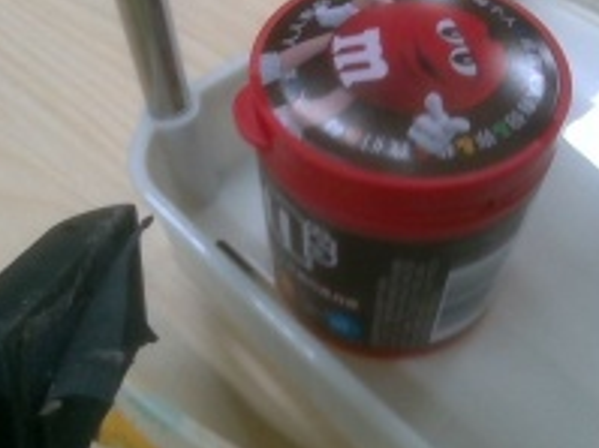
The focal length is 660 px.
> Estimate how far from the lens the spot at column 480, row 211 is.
4.9 in
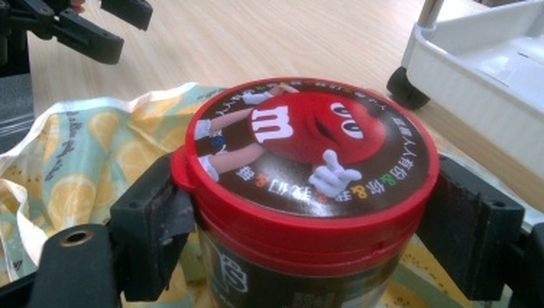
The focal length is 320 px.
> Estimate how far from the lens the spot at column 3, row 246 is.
5.7 in
